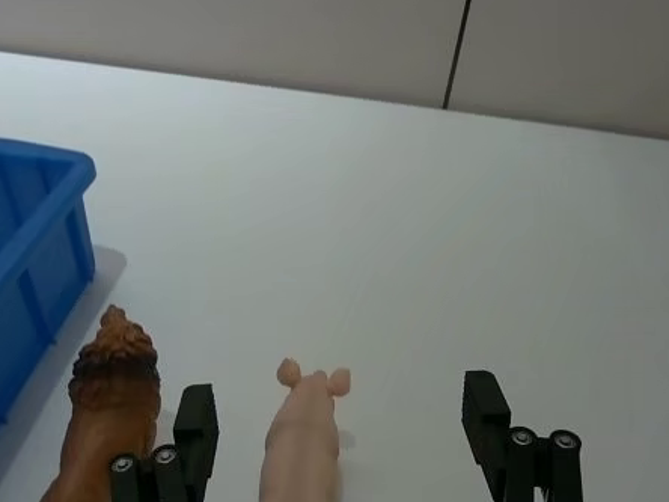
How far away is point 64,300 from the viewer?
30.8 cm

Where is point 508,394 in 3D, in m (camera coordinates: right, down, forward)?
(0.088, 0.073, 0.304)

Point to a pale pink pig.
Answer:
[302, 437]

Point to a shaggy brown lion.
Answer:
(101,462)

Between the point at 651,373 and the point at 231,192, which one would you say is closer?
the point at 651,373

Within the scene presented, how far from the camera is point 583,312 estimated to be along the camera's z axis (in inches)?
13.93

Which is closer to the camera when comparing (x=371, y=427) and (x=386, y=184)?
(x=371, y=427)

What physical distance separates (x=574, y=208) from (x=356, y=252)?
0.173 metres

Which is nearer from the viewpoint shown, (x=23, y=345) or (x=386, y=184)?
(x=23, y=345)

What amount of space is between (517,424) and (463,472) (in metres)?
0.041

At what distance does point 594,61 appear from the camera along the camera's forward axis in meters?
0.494

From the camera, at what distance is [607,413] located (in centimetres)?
29.9

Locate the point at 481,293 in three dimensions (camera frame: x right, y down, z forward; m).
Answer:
(0.088, 0.025, 0.359)

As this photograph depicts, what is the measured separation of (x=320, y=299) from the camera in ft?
1.131

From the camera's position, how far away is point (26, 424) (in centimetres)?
26.5

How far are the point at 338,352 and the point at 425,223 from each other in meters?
0.130

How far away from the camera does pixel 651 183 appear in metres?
0.468

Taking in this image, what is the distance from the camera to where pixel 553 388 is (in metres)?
0.309

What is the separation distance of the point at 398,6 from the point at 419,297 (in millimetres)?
264
